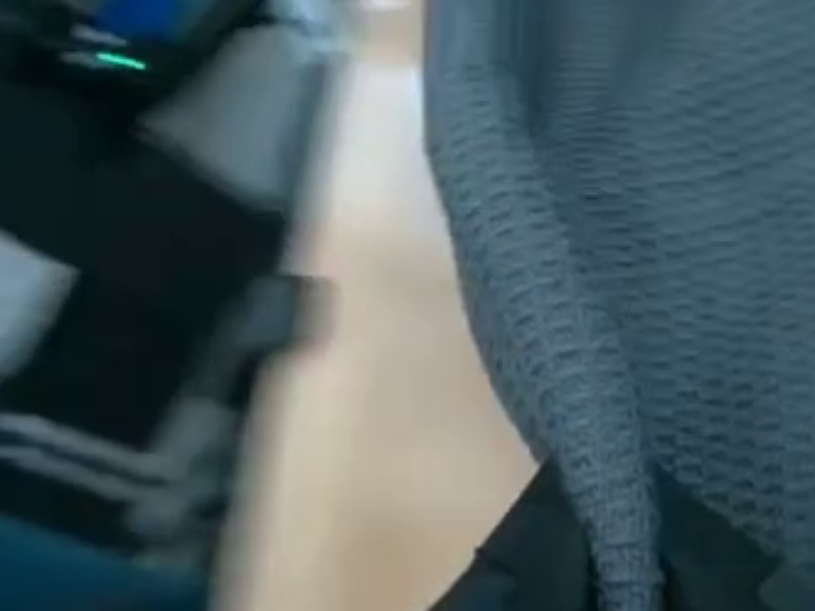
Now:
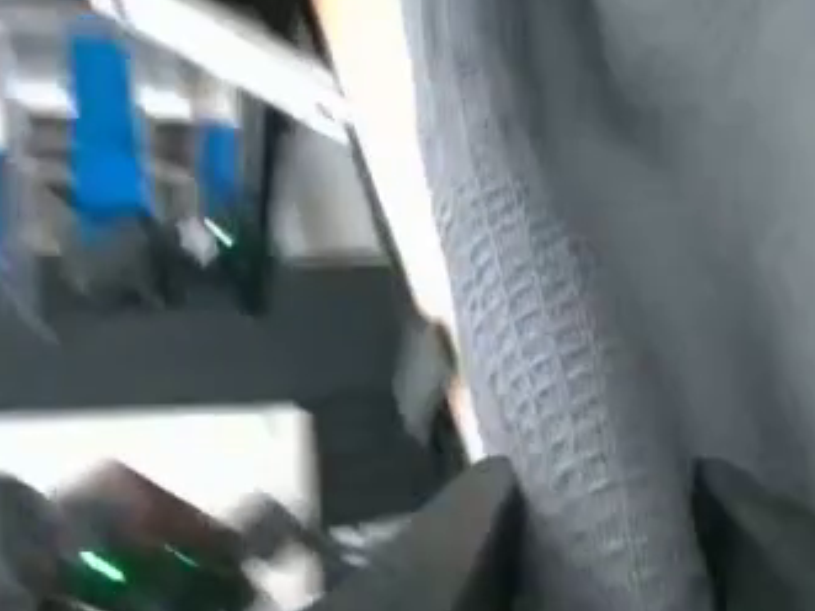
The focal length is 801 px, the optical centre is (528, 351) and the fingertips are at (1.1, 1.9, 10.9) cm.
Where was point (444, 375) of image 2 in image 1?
[283, 337]
